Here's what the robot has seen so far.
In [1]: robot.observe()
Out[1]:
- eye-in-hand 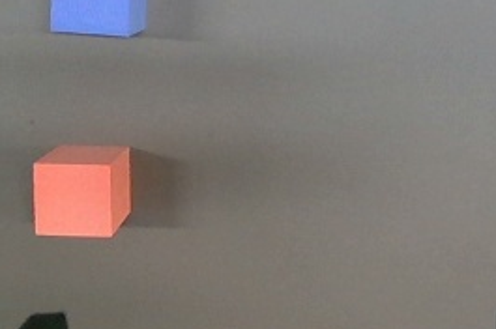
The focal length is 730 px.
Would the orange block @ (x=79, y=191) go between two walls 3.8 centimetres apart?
No.

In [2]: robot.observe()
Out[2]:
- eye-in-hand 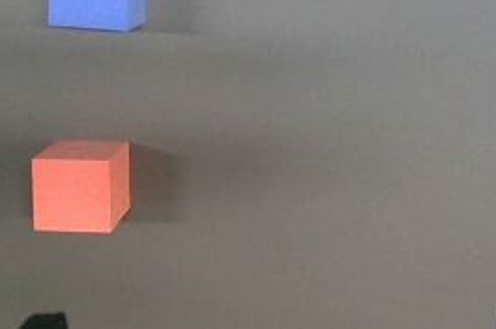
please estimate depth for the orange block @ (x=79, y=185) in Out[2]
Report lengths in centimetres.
About 57.2 centimetres.

